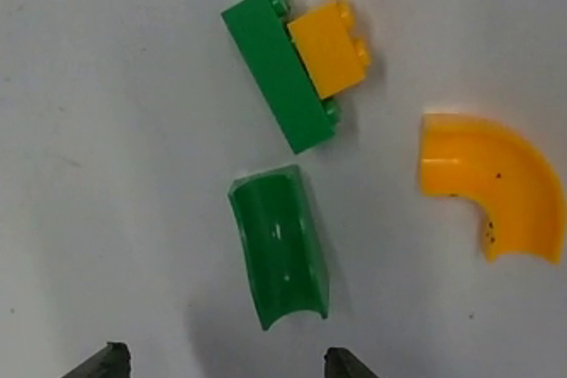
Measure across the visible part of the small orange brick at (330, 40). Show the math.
True span ≈ 1.6 cm
Edge pixels: (315, 6), (351, 87)
Span in pixels = √((351 − 315)² + (87 − 6)²) = 89 px
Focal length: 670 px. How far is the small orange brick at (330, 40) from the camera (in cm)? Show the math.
Distance from the camera = focal length × true span ÷ span in pixels = 670 × 1.6 ÷ 89 = 12.0 cm
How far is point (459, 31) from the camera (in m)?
0.136
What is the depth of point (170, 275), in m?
0.172
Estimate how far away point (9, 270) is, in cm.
17.9
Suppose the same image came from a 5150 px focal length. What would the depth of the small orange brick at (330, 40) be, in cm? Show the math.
Distance from the camera = focal length × true span ÷ span in pixels = 5150 × 1.6 ÷ 89 = 92.6 cm
